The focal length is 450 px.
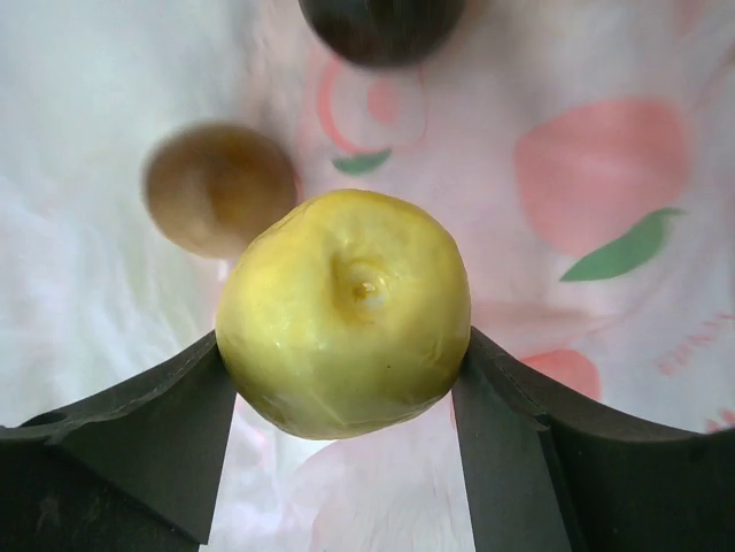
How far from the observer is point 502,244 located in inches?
8.43

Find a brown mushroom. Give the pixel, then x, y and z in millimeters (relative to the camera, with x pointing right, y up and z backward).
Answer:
(218, 190), at (-71, 43, -210)

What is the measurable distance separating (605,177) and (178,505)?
188 millimetres

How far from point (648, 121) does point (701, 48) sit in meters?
0.03

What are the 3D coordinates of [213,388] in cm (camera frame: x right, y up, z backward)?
(-3.8, -2.6, -10.8)

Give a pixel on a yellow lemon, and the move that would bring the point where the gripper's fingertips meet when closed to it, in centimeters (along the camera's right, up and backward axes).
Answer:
(345, 311), offset (0.1, 1.2, 4.8)

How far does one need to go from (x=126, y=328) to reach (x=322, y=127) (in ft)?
0.87

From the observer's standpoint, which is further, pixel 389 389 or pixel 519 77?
pixel 519 77

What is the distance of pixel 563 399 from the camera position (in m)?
0.09

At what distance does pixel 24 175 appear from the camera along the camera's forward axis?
385 mm

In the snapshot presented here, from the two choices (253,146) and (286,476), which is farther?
(286,476)

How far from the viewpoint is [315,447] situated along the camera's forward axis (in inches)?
12.83

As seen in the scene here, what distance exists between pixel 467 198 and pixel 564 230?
0.150ft

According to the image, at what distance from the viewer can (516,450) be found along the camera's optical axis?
0.08 meters

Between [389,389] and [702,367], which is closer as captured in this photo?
[389,389]

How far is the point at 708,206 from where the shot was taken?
17.2cm

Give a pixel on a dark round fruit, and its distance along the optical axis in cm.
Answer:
(385, 23), 16.0 cm

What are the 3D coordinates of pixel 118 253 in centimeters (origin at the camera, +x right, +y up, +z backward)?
(-20.1, 2.2, -35.7)

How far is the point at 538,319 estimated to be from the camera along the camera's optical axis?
218 millimetres

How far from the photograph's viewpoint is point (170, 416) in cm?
8.6
